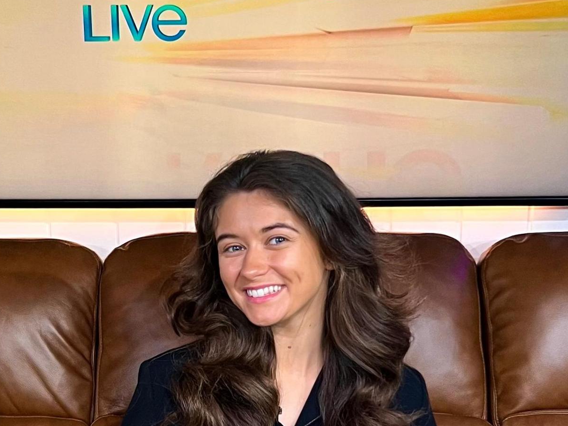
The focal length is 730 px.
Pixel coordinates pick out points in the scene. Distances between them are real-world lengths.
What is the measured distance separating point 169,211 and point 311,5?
2.01 ft

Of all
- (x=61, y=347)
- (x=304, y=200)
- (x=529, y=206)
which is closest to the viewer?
(x=304, y=200)

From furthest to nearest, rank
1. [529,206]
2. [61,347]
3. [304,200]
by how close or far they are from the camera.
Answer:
[529,206] → [61,347] → [304,200]

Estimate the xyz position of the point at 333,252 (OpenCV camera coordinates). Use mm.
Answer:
(82, 66, 1242)

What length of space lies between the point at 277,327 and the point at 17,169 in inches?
33.2

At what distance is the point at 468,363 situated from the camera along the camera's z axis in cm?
159

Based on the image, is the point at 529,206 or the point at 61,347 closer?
the point at 61,347

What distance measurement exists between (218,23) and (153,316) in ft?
2.27

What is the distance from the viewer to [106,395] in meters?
1.57

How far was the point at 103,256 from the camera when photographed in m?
1.86

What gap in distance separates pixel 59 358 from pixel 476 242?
1050 millimetres

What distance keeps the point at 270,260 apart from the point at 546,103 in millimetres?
938

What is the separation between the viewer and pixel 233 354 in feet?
4.19

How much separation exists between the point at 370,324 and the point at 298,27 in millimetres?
761

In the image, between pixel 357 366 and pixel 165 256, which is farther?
pixel 165 256

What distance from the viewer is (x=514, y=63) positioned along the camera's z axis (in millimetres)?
1749

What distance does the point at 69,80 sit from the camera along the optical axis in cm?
172

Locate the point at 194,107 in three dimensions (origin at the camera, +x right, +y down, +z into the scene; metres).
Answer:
(-0.22, -0.25, 1.75)

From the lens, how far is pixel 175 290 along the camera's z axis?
1.55m

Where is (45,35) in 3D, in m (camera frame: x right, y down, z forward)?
(-0.56, -0.42, 1.69)

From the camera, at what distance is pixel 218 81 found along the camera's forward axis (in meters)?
1.74

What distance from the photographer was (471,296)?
5.35 ft

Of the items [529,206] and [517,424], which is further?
[529,206]
